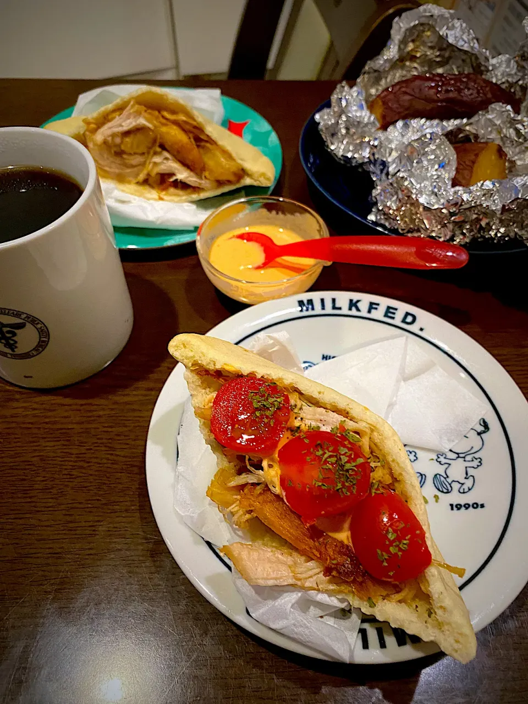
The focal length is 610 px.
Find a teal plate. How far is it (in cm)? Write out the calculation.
Pixel: (250, 135)
Opposite edges: (117, 243), (271, 127)
Span in the image = √((271 − 117)² + (243 − 127)²) = 193 px
Physical span ≈ 13.9 cm
Distance = focal length × physical span / span in the image = 610 × 13.9 / 193 = 43.9 cm
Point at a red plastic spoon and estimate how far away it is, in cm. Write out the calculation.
Pixel: (365, 251)
Opposite edges: (236, 236), (467, 256)
Span in the image = √((467 − 236)² + (256 − 236)²) = 232 px
Physical span ≈ 13.7 cm
Distance = focal length × physical span / span in the image = 610 × 13.7 / 232 = 36.0 cm
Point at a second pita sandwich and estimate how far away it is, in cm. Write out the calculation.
Pixel: (166, 149)
Opposite edges: (50, 124), (274, 176)
Span in the image = √((274 − 50)² + (176 − 124)²) = 230 px
Physical span ≈ 16.0 cm
Distance = focal length × physical span / span in the image = 610 × 16.0 / 230 = 42.4 cm
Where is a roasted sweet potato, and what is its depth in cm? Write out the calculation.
Pixel: (439, 97)
Opposite edges: (369, 104), (517, 98)
Span in the image = √((517 − 369)² + (104 − 98)²) = 148 px
Physical span ≈ 10.6 cm
Distance = focal length × physical span / span in the image = 610 × 10.6 / 148 = 43.7 cm
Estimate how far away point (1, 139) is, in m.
0.300
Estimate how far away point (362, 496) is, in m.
0.264
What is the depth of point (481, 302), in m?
0.386
